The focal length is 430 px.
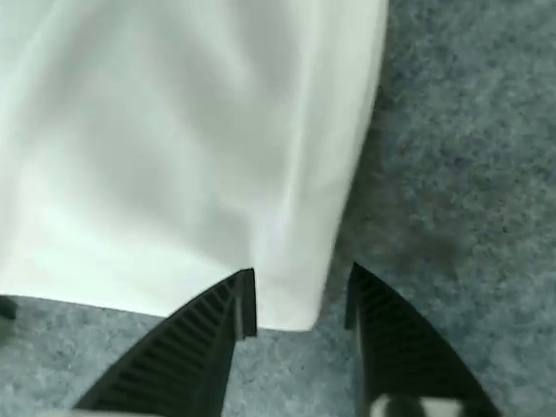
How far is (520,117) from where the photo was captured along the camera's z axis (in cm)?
11.7

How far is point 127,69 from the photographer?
0.358 ft

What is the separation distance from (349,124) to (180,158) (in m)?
0.047

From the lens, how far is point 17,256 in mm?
131

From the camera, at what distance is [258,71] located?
0.110 m

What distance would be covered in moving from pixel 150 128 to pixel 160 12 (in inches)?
1.13

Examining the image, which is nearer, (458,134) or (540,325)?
(458,134)

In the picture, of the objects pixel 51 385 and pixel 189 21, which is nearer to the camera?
pixel 189 21

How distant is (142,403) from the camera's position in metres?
0.081

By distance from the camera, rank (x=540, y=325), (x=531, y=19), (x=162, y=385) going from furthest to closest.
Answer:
(x=540, y=325) → (x=531, y=19) → (x=162, y=385)

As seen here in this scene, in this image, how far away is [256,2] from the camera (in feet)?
0.340

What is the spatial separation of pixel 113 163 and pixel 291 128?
5.0 centimetres

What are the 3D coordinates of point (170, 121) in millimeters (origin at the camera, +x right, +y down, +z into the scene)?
(-28, -23, 115)

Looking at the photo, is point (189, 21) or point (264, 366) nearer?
point (189, 21)

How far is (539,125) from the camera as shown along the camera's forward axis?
11.8cm

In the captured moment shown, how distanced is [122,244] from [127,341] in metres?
0.037

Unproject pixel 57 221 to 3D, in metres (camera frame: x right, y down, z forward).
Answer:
(-0.064, 0.004, 0.126)

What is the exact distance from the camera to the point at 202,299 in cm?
11.4

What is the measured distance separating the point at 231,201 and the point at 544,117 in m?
0.088

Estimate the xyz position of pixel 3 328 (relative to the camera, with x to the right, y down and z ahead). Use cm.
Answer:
(-8.6, 3.8, 13.7)

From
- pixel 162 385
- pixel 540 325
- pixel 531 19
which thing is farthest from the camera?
pixel 540 325

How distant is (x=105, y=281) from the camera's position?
0.443 ft

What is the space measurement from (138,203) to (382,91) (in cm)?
7.4
